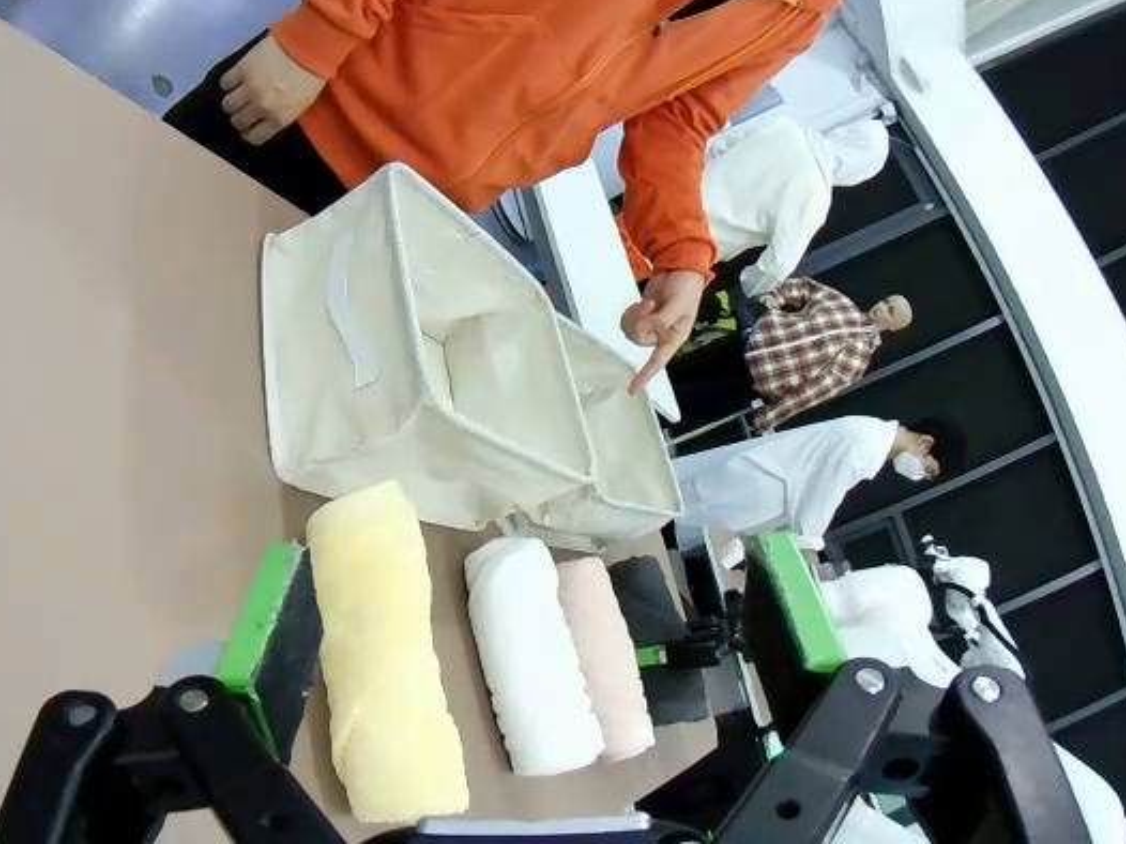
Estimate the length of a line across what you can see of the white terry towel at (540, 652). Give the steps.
Actual span ≈ 7.9 cm
Edges: (484, 668), (573, 643)
Span in the image = √((573 − 484)² + (668 − 643)²) = 92 px
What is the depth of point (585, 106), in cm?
78.9
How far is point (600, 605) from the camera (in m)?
0.761
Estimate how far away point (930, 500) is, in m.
3.887
